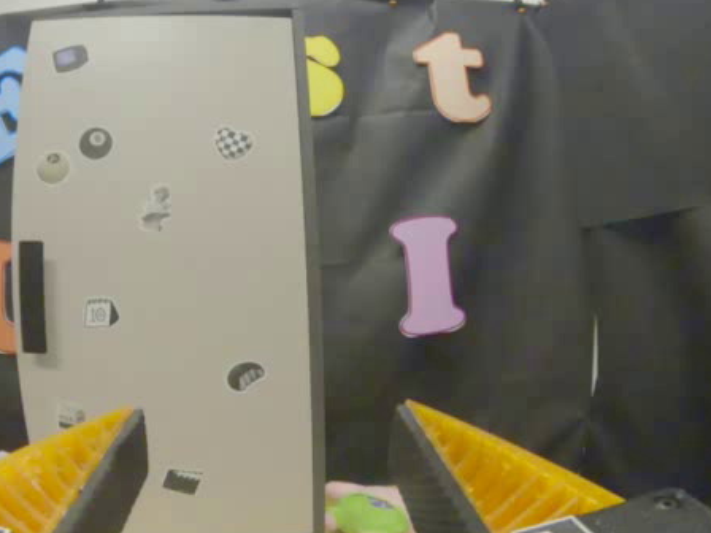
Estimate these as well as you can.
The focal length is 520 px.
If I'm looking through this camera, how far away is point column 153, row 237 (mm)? 616 millimetres.
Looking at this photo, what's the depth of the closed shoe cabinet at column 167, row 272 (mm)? 619 millimetres.
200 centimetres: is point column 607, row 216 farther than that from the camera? Nope.
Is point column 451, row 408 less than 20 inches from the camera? Nope.
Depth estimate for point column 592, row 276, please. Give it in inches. 49.3 inches.
